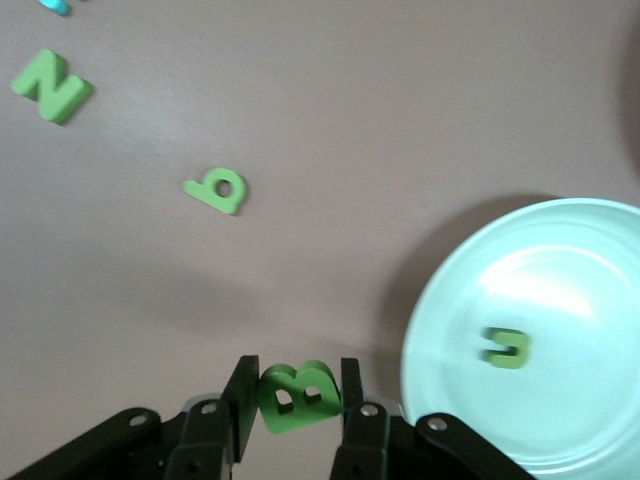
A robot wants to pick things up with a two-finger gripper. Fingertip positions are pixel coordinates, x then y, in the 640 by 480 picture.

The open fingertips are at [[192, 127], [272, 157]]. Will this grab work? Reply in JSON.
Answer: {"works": false, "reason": "misses"}

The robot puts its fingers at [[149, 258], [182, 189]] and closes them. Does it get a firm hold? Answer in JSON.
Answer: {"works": false, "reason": "finger_hits_object"}

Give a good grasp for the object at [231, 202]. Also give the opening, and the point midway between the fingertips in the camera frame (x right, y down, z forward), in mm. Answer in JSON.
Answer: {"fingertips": [[200, 219], [237, 152]], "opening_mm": 46, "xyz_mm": [-62, -35, 232]}

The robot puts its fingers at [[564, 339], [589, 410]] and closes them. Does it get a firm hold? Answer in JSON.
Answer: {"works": false, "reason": "misses"}

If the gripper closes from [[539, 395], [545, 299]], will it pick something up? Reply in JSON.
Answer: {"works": false, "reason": "misses"}

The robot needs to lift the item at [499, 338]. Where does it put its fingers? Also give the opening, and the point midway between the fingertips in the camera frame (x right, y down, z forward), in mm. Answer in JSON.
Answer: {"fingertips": [[498, 309], [517, 384]], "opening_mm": 52, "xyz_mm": [117, 66, 244]}

